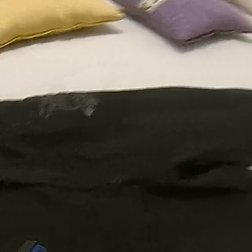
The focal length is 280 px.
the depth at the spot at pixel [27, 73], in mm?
Close to 594 mm.
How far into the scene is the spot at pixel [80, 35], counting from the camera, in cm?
Looks like 78.3 cm.
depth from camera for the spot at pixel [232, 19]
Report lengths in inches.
35.4 in or so.
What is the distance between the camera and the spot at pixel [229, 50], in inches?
34.1 in or so.
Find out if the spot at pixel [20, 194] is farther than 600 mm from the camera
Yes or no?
no
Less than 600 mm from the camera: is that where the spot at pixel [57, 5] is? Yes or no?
no
